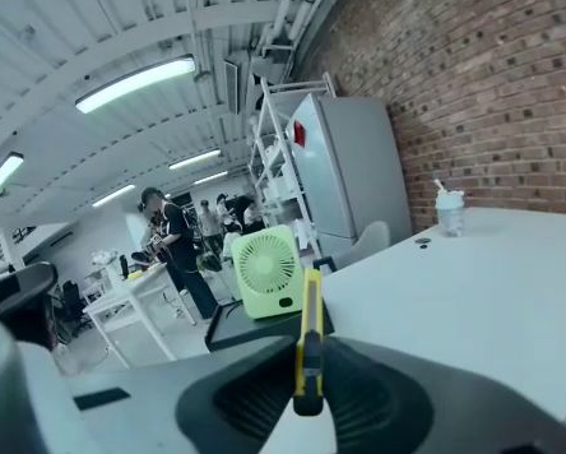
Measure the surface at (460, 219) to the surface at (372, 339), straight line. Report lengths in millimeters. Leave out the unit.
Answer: 534
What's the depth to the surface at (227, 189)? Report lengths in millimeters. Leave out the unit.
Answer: 4718
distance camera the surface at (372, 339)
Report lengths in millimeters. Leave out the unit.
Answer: 289
